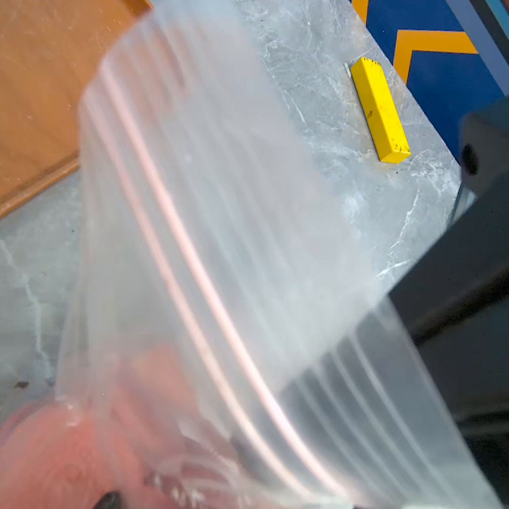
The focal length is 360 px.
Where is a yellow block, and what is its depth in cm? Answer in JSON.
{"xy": [367, 73], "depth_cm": 32.4}
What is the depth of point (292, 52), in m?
0.295
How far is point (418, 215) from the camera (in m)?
0.338
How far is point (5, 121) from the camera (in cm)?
16.0
